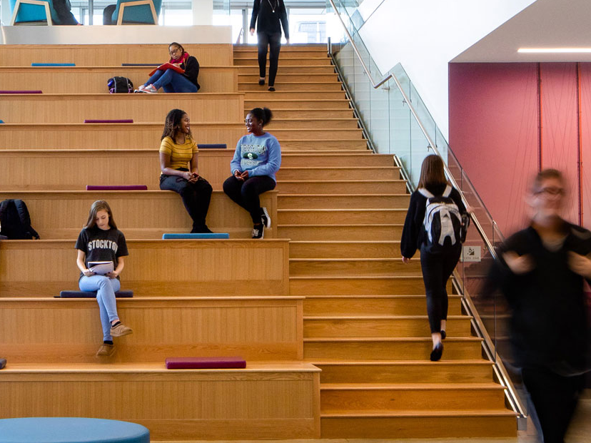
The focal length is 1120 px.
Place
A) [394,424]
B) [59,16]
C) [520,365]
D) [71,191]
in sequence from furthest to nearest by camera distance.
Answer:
[59,16]
[71,191]
[394,424]
[520,365]

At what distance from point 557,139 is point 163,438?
19.0 ft

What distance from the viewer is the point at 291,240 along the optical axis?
1128cm

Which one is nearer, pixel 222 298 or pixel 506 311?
pixel 506 311

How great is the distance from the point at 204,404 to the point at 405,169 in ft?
15.8

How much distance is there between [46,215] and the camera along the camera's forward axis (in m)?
10.7

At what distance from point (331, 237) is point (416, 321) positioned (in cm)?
169

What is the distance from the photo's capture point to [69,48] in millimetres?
16431

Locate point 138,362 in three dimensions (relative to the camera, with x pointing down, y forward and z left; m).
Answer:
(1.15, 9.16, 1.29)

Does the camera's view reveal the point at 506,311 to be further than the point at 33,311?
No

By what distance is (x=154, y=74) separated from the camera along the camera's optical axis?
1425 centimetres

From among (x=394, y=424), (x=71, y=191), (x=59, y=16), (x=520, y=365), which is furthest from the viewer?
(x=59, y=16)

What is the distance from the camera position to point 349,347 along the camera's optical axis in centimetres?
966

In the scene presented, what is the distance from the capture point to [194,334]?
9303 millimetres

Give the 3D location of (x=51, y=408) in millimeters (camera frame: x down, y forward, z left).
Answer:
(1415, 8431, 1847)

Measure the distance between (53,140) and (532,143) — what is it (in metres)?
5.22

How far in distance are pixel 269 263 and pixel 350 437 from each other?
1923mm

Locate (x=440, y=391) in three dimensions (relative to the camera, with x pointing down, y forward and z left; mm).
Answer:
(1337, 9226, -1128)

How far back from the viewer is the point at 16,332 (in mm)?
9110

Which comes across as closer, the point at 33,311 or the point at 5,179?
the point at 33,311

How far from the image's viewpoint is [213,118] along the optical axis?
13.6 meters

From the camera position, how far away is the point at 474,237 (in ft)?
33.5

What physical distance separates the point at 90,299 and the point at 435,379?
9.48 ft
